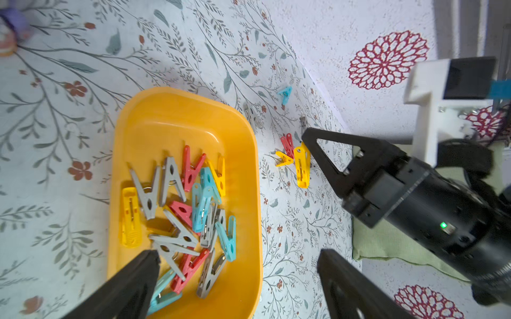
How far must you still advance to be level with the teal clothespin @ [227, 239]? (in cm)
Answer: 10.8 cm
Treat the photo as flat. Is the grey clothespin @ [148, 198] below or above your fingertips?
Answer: Above
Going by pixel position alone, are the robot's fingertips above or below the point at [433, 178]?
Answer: Below
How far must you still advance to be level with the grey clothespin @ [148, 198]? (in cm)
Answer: 9.4 cm
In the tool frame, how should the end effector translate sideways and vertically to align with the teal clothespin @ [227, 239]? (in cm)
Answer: 2.0 cm left, 11.5 cm down
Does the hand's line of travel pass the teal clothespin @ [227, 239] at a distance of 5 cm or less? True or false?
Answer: False
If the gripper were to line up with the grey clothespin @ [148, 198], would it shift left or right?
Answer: Left
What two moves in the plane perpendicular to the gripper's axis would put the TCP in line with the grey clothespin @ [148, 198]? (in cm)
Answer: 10.3 cm left, 3.7 cm down
